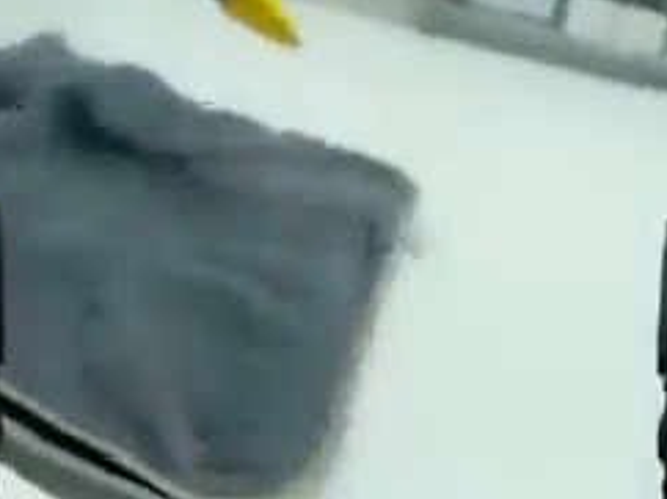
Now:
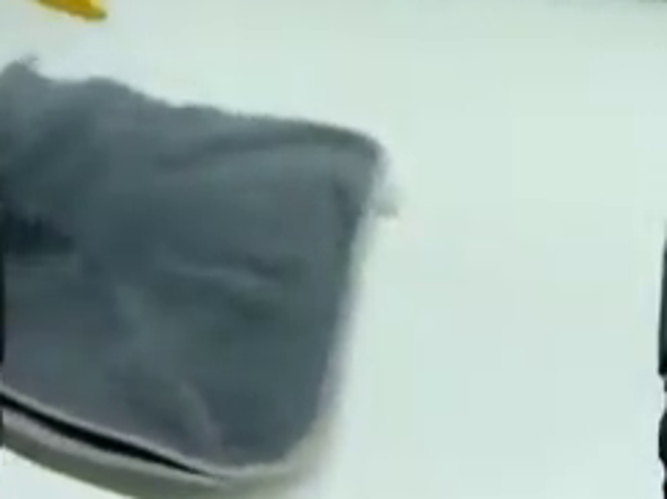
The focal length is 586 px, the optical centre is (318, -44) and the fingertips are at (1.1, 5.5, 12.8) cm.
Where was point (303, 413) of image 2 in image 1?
[302, 447]
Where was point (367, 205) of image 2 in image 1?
[394, 240]
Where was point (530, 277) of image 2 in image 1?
[558, 338]
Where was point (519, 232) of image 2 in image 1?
[550, 293]
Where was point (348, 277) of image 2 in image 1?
[366, 309]
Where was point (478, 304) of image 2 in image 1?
[501, 359]
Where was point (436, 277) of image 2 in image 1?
[460, 324]
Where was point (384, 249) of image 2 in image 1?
[406, 287]
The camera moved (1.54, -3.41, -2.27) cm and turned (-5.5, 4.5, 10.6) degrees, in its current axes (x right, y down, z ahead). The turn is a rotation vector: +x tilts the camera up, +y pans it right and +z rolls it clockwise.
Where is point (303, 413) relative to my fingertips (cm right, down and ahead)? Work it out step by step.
Same point in image 1: (302, 447)
Lens distortion: too large to triangulate
Estimated depth ≈ 18.7 cm
Right of the camera ≈ -0.6 cm
Down from the camera ≈ 18.8 cm
Offset = (right, down, depth) - fingertips = (-0.6, 18.8, 18.7) - (1.1, 5.5, 12.8) = (-1.7, 13.3, 5.9) cm
Would the fingertips close on that exact spot? no
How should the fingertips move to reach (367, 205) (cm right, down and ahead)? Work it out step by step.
Same point in image 1: (394, 240)
Lens distortion: too large to triangulate
Estimated depth ≈ 36.3 cm
Right of the camera ≈ 3.3 cm
Down from the camera ≈ 16.5 cm
Offset = (right, down, depth) - fingertips = (3.3, 16.5, 36.3) - (1.1, 5.5, 12.8) = (2.2, 11.0, 23.5) cm
Would the fingertips close on that exact spot? no
